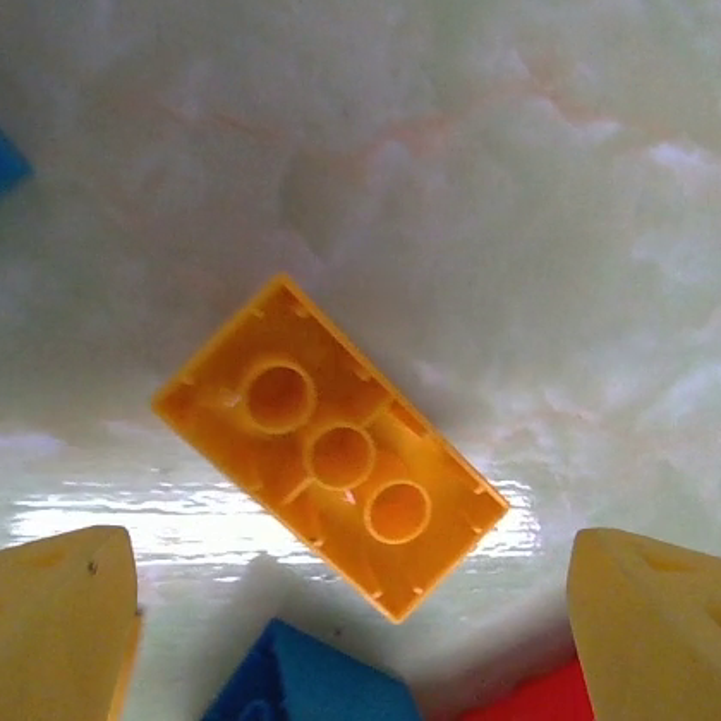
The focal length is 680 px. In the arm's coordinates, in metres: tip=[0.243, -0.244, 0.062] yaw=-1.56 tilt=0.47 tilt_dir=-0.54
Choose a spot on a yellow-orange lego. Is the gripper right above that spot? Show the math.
Yellow-orange lego: pixel (280, 402)
Where the gripper would land: (312, 455)
Error right in the image ≈ -0.006 m
Error up in the image ≈ 0.010 m
Image right, in the arm's axes = (cos(yaw), sin(yaw)) = (cos(-1.56), sin(-1.56)) = (0.011, -1.000)
Image up, in the arm's axes = (-sin(yaw), cos(yaw)) = (1.000, 0.011)
Move = error right · image right + error up · image up = -0.006 · (0.011, -1.000) + 0.010 · (1.000, 0.011) = (0.010, 0.006) m
Target = tip + move = (0.243, -0.244) + (0.010, 0.006) = (0.253, -0.238) m
Length of the move = √(0.010² + 0.006²) = 0.012 m
Lined up (within 0.02 m)? 0.012 < 0.02, so yes
